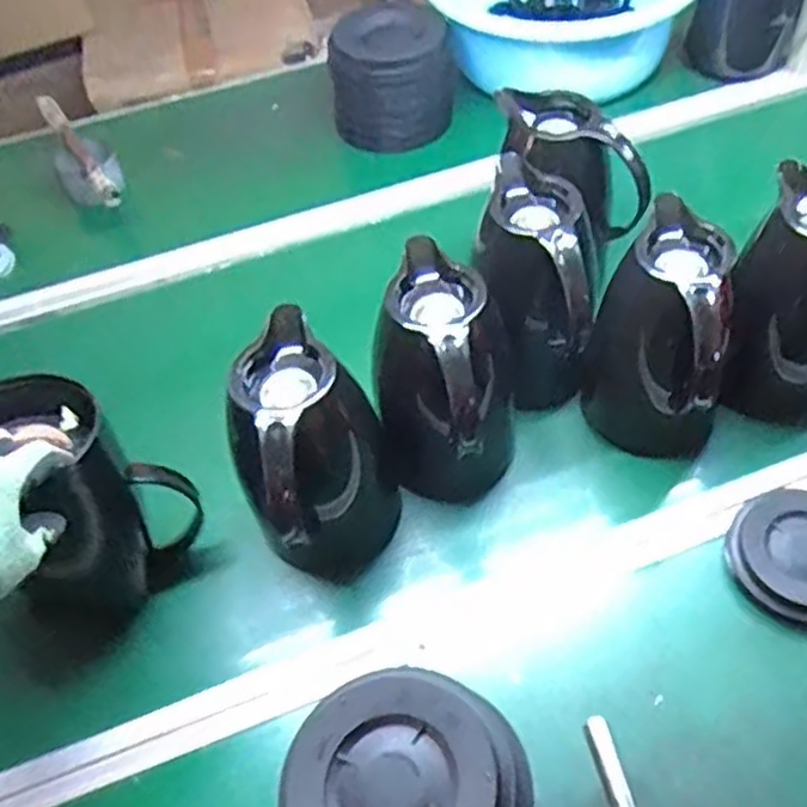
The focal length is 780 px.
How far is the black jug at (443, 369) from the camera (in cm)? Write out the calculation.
Endpoints: (433, 240), (447, 504)
Real size ≈ 22.4 cm
Size in the image = √((447 − 433)² + (504 − 240)²) = 264 px
Depth = focal length × real size ÷ size in the image = 780 × 22.4 ÷ 264 = 66.2 cm
